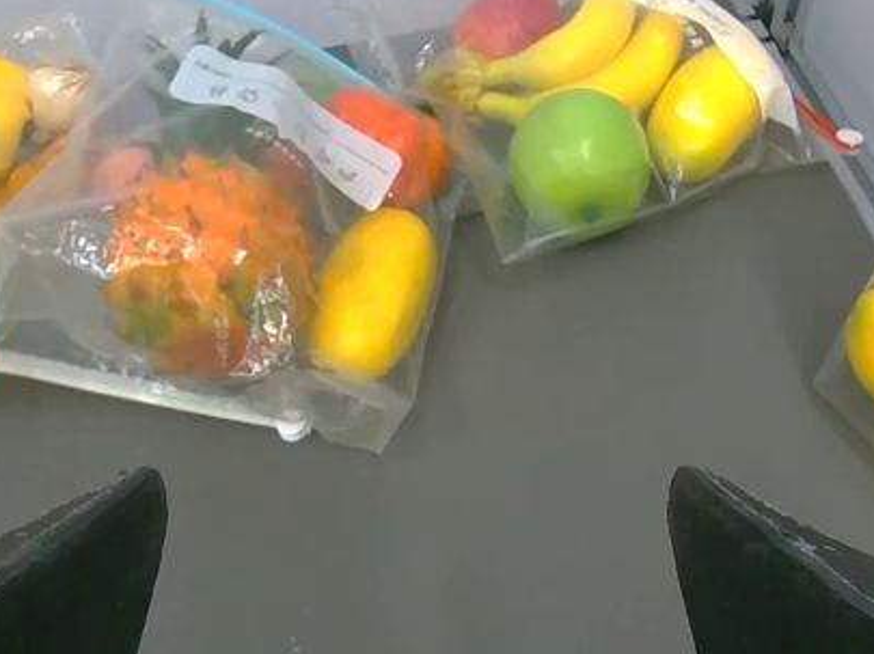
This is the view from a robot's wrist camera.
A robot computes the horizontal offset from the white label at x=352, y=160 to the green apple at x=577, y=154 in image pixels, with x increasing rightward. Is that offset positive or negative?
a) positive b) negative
a)
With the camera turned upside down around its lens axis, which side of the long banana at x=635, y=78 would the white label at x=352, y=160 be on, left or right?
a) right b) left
a)
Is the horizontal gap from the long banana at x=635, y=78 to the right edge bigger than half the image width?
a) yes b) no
b)
